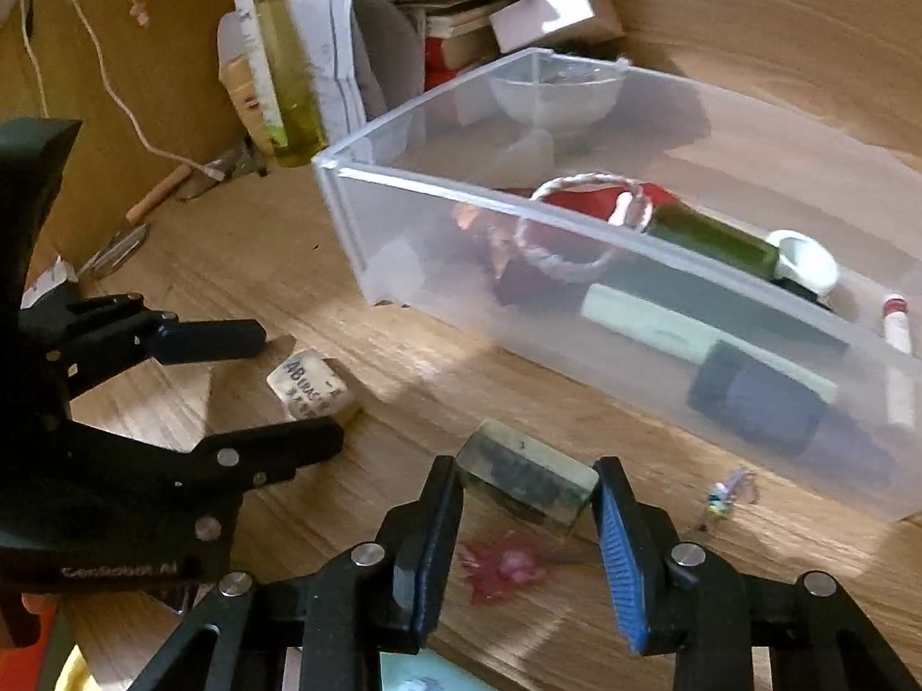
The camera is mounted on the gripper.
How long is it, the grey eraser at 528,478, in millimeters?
35
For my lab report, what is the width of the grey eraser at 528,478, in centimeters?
1.9
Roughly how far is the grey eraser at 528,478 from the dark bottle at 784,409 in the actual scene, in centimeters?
7.9
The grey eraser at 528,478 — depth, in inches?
4.2
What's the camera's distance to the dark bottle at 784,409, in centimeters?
11.7
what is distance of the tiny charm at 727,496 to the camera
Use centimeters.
13.7
